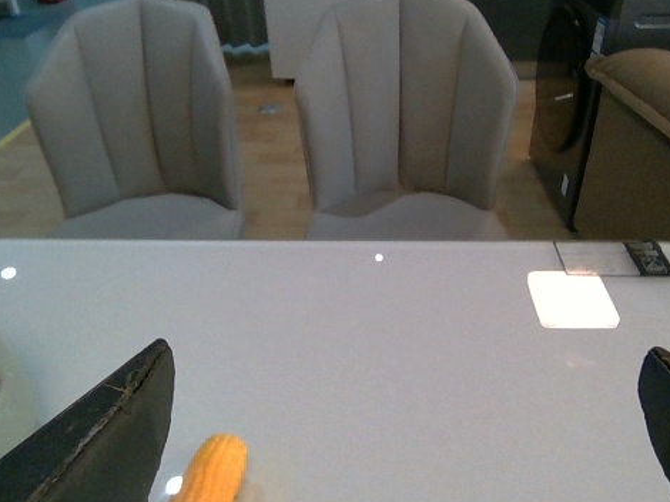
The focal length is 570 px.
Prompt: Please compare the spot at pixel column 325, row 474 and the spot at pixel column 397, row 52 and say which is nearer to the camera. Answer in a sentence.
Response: In the depth comparison of the spot at pixel column 325, row 474 and the spot at pixel column 397, row 52, the closer one is the spot at pixel column 325, row 474.

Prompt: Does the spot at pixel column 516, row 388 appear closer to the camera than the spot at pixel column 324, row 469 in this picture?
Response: No

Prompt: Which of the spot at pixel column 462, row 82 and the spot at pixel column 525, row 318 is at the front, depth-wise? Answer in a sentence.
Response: Of the two, the spot at pixel column 462, row 82 and the spot at pixel column 525, row 318, the one nearest the camera is the spot at pixel column 525, row 318.

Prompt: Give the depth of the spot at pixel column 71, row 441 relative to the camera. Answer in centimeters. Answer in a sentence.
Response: The distance from the camera to the spot at pixel column 71, row 441 is 7.5cm.

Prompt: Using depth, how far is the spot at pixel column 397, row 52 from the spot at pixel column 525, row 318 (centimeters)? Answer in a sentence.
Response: The real-world distance between the spot at pixel column 397, row 52 and the spot at pixel column 525, row 318 is approximately 71.9cm.

